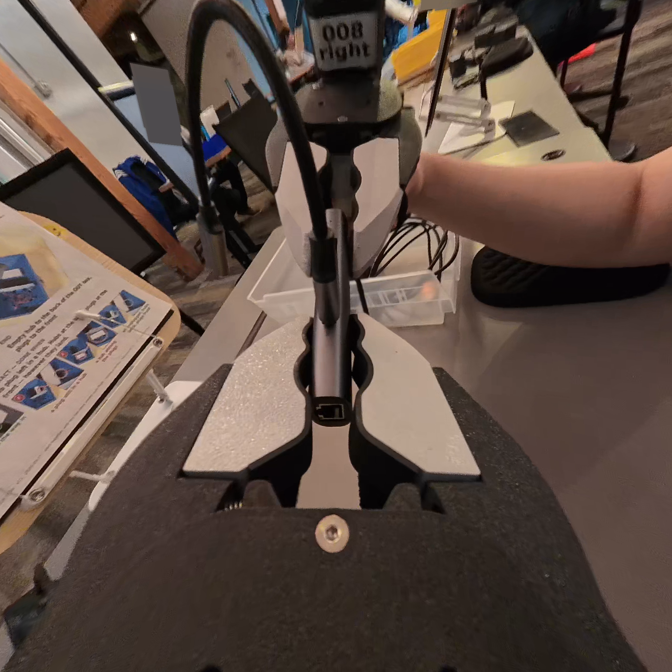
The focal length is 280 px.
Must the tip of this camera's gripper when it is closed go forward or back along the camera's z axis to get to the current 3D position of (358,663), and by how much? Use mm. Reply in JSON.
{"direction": "back", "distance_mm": 107}

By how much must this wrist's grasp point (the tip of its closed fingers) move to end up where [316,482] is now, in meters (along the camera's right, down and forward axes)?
(-0.021, 0.172, 0.170)

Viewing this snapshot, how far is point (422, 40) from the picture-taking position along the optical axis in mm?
1402

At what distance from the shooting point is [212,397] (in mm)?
81

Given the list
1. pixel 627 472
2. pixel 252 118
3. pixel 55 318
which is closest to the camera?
pixel 627 472

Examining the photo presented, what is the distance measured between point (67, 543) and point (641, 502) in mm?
675

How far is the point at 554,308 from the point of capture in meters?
0.33

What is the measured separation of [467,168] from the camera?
26.1cm

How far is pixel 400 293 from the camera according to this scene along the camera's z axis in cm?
34.4

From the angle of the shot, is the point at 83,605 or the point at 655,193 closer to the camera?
the point at 83,605

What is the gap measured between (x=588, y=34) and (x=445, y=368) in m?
2.07

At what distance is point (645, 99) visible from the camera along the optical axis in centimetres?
163.8

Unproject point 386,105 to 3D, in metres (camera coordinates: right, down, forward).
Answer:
(0.031, -0.143, 0.175)

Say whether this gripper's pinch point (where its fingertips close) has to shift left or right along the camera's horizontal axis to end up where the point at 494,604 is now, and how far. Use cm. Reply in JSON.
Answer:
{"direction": "right", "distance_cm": 2.5}

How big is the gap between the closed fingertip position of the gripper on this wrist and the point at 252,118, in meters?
1.56

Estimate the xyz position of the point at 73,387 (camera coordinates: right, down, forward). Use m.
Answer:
(-0.306, 0.060, 0.328)

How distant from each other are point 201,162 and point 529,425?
316 mm

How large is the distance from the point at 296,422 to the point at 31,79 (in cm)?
596.8

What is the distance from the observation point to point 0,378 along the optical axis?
295 mm

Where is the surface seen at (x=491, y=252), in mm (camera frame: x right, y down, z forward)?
(220, -118, 399)

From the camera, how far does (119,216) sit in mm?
798

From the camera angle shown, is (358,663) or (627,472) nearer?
(358,663)

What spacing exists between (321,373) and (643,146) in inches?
88.55

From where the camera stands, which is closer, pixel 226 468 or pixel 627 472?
pixel 226 468

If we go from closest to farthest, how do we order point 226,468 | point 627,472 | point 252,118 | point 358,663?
point 358,663
point 226,468
point 627,472
point 252,118

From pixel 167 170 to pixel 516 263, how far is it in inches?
35.32

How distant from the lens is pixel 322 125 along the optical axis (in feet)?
0.57
